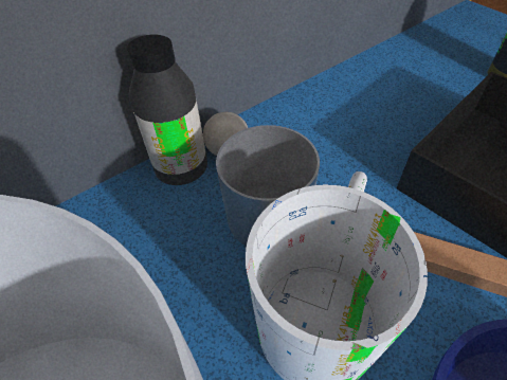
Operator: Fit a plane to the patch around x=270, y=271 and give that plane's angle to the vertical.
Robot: 2°
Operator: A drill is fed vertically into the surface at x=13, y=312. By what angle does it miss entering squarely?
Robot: 87°
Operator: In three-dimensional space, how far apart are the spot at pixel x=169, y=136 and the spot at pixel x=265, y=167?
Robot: 82 mm
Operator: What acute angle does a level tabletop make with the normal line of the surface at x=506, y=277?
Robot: 89°
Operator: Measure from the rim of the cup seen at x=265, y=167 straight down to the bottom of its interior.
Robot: 66 mm
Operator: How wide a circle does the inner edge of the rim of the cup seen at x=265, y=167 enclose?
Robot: 69 mm
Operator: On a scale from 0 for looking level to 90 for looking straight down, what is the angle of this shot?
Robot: 51°
